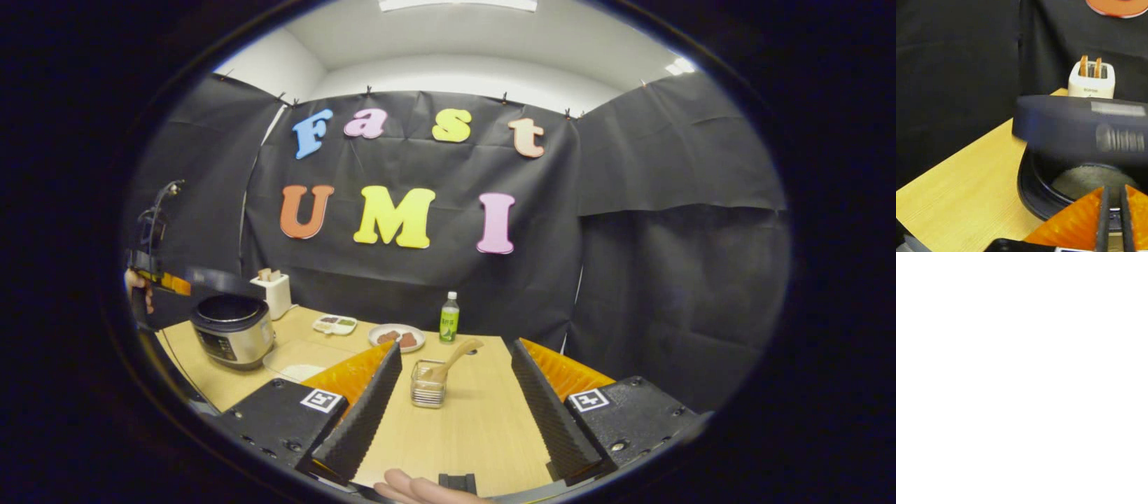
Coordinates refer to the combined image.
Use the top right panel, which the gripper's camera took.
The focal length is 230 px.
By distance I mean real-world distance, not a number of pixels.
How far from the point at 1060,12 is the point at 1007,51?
0.301 meters

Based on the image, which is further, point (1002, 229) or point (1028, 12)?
point (1028, 12)

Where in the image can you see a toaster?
(1090, 80)

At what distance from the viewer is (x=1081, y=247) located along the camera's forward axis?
8.4 cm

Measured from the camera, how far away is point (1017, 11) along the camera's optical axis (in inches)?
34.31

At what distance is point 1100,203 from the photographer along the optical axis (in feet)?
0.408

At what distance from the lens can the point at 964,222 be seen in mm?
356

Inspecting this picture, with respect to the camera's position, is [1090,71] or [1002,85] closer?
[1090,71]

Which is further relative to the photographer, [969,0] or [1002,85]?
[1002,85]

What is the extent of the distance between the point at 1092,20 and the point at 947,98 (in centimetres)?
68.1

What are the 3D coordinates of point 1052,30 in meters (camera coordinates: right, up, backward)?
(0.103, 0.438, -0.837)

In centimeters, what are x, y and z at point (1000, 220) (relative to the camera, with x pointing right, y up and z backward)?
(-5.4, -18.2, -36.2)

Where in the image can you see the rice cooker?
[1096,183]

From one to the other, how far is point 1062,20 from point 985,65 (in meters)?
0.385

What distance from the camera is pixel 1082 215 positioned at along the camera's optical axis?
114mm

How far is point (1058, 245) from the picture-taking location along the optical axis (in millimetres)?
88

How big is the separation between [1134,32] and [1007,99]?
66.1 centimetres

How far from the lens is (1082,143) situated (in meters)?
0.147

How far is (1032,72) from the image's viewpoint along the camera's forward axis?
1001 millimetres
